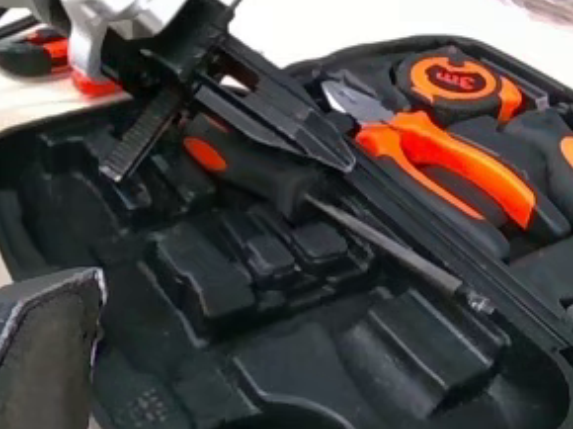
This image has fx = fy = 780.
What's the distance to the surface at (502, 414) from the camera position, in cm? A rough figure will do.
25 cm.
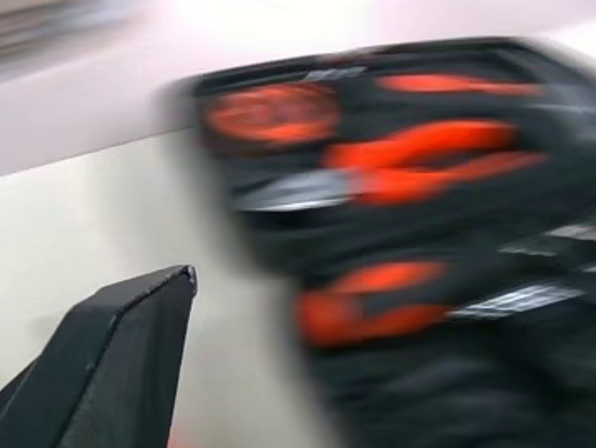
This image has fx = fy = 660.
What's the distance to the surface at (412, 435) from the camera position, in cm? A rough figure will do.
19 cm.
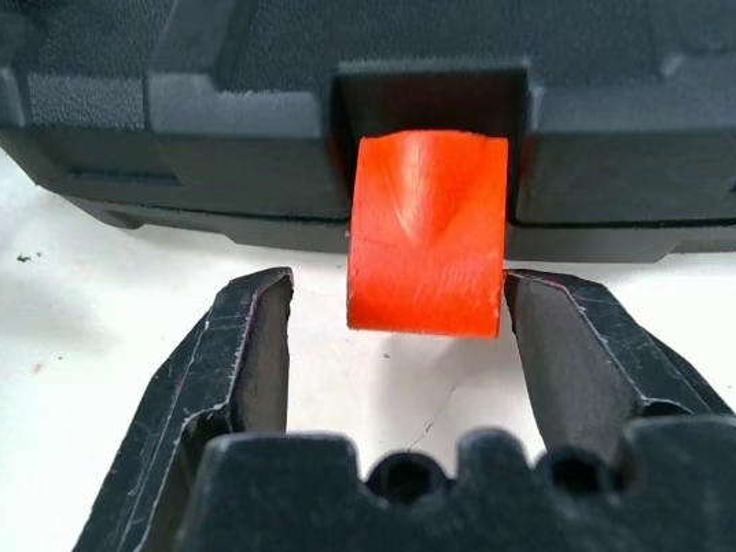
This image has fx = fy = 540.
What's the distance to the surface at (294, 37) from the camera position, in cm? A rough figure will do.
11 cm.
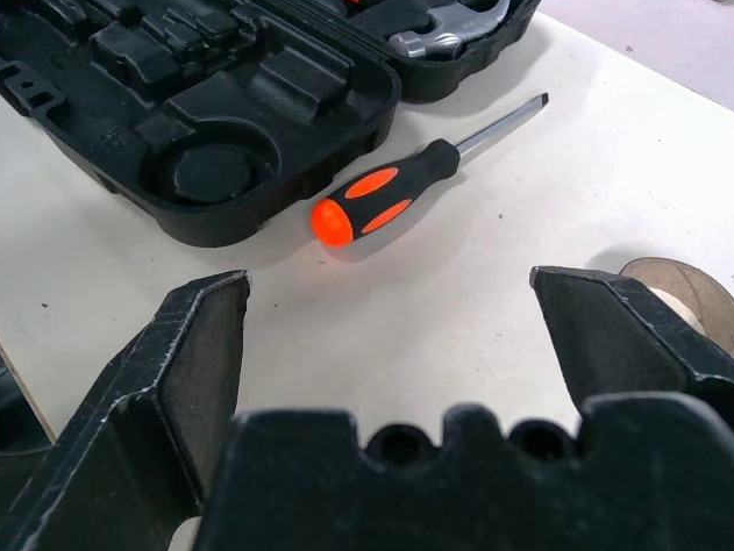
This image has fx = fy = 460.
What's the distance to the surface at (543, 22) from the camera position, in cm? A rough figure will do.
33 cm.
